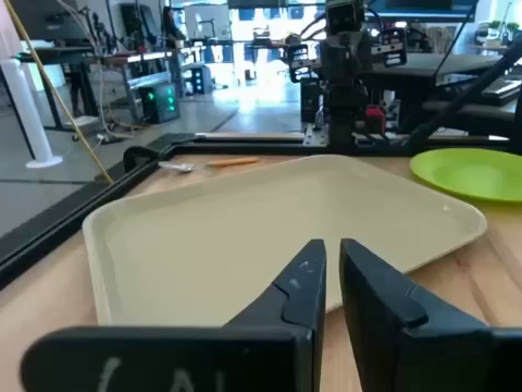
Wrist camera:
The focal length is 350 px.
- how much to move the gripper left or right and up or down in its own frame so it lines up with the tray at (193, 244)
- Left 0.147 meters; down 0.149 meters
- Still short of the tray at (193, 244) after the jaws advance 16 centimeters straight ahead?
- Yes
